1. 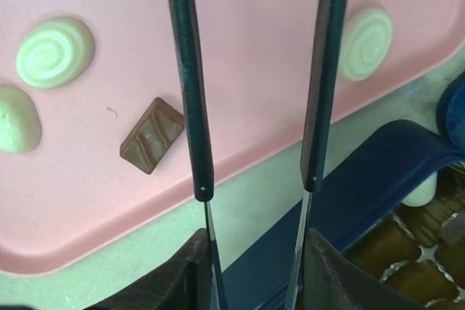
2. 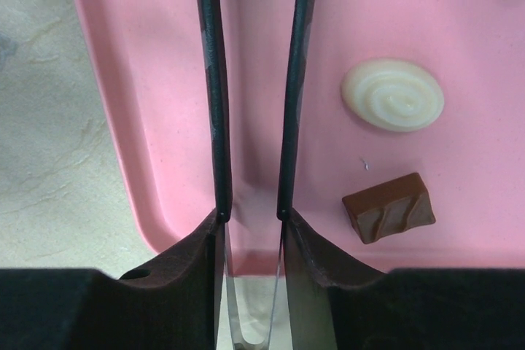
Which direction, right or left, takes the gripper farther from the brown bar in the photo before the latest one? right
